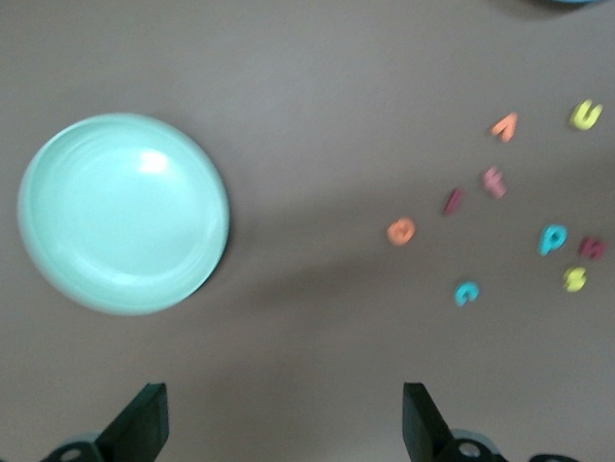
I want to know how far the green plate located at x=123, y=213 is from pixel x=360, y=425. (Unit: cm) The green plate located at x=123, y=213 and pixel x=360, y=425 sit about 37.1 cm from each other.
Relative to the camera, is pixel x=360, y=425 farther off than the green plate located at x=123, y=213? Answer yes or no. yes
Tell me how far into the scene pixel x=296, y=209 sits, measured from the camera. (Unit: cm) From the lens, pixel x=296, y=209 is about 43.1 cm away.
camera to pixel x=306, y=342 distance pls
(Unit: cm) From the lens, pixel x=306, y=342 is about 46.1 cm away.
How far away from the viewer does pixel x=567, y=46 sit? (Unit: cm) In camera coordinates, pixel x=567, y=46 has a depth of 41.5 cm.
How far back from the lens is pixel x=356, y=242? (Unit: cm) In this image, the depth of pixel x=356, y=242 is roughly 44.2 cm.
